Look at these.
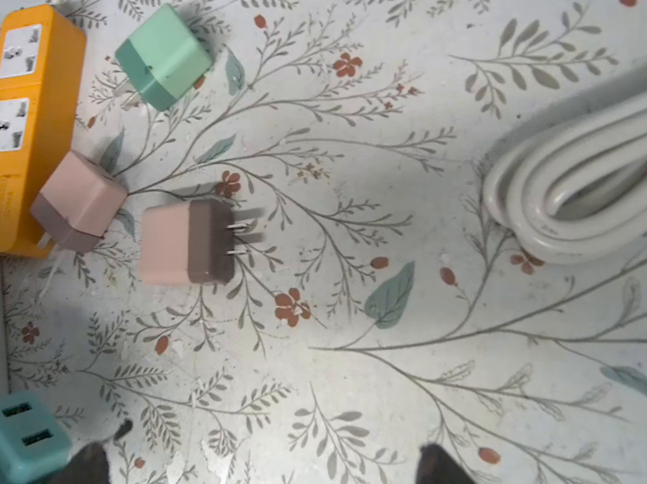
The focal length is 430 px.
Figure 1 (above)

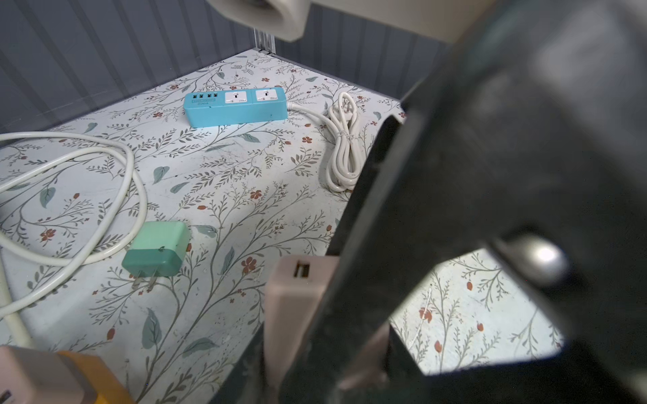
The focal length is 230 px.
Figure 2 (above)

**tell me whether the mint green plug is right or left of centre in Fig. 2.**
Left.

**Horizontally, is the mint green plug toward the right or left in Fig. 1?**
Left.

